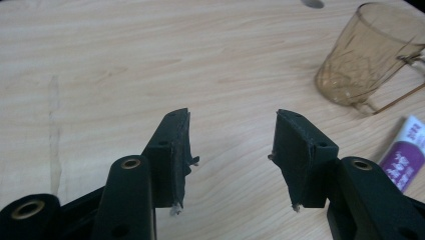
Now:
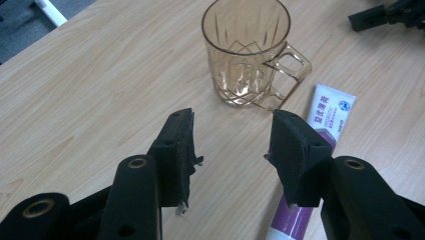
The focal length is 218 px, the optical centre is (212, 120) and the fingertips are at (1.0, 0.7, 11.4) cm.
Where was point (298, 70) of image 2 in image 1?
out of view
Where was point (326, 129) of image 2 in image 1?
[418, 146]
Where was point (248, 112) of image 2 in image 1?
[340, 109]
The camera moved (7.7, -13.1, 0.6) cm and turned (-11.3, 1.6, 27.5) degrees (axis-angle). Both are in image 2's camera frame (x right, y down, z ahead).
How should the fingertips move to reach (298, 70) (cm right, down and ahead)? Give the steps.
Same point in image 1: out of view, so can't triangulate
Depth by eye ≈ 18.4 cm
Right of the camera = (x - centre x) * depth / focal length = (298 - 212) * 18.4 / 218 = 7.3 cm
Down from the camera = (y - centre y) * depth / focal length = (70 - 120) * 18.4 / 218 = -4.2 cm
From the fingertips = (right, down, depth) - fingertips = (7.3, -4.2, 18.4) - (1.0, 0.7, 11.4) = (6.3, -4.9, 7.0) cm
Between the fingers? no
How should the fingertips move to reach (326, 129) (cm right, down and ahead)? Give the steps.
Same point in image 1: (418, 146)
Lens distortion: small
Without the rotation = (418, 146) rotated by (11.3, -1.6, -27.5) degrees = (393, 6)
Shift in y = 6 - 129 = -123 px
Pixels from centre = 6 - 120 = -114 px
Depth = (focal length * move down - pixels from centre * move ahead) / shift = (218 * (-13.1) - (-114) * 0.6) / (-123) = (-2855.8 - (-68.4)) / (-123) = -2787.4 / (-123) = 22.7 cm
Right of the camera = (x - centre x) * depth / focal length = (326 - 212) * 22.7 / 218 = 11.9 cm
Down from the camera = (y - centre y) * depth / focal length = (129 - 120) * 22.7 / 218 = 0.9 cm
From the fingertips = (right, down, depth) - fingertips = (11.9, 0.9, 22.7) - (1.0, 0.7, 11.4) = (10.9, 0.2, 11.3) cm
Between the fingers? no
